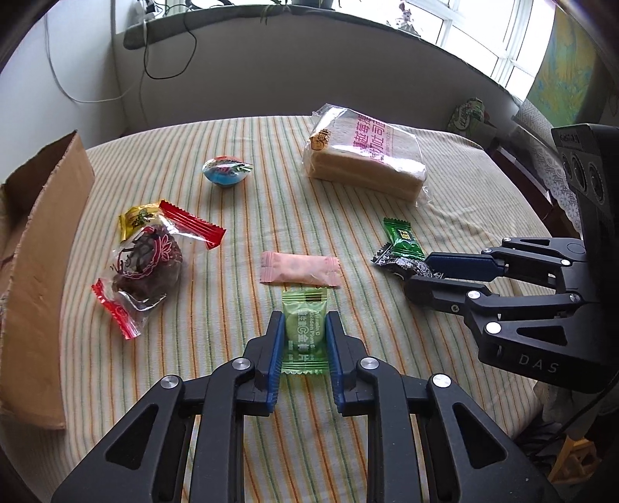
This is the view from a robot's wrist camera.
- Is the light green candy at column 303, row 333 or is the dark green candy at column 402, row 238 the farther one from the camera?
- the dark green candy
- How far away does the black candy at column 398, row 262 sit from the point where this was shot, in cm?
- 14.9 cm
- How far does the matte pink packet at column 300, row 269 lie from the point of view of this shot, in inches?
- 5.7 in
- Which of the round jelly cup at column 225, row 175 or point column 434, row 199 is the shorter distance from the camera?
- the round jelly cup at column 225, row 175
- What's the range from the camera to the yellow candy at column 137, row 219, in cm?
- 14.2 cm
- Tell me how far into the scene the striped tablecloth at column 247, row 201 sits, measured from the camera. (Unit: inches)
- 6.9 in
